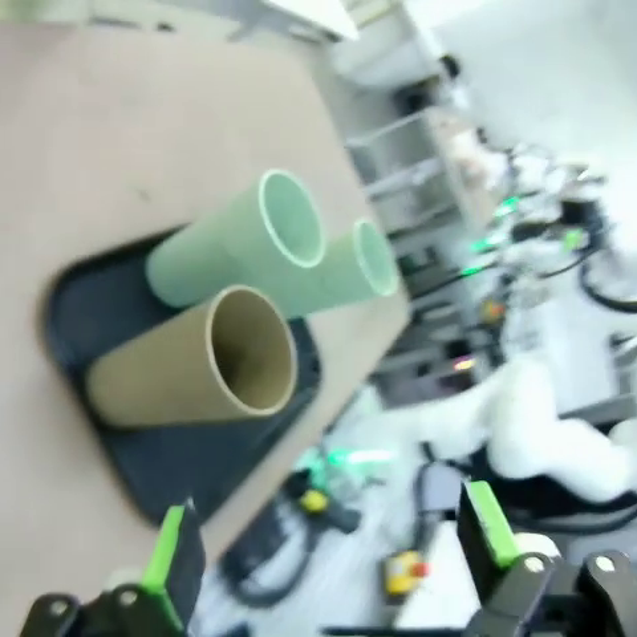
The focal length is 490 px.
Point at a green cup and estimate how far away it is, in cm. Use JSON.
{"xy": [266, 238], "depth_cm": 37.5}
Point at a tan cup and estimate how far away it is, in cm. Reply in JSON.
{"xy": [136, 384], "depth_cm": 33.1}
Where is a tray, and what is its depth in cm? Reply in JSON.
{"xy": [100, 304], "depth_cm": 40.2}
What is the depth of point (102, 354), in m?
0.39
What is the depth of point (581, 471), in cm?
69.6
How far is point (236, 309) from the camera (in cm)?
34.9
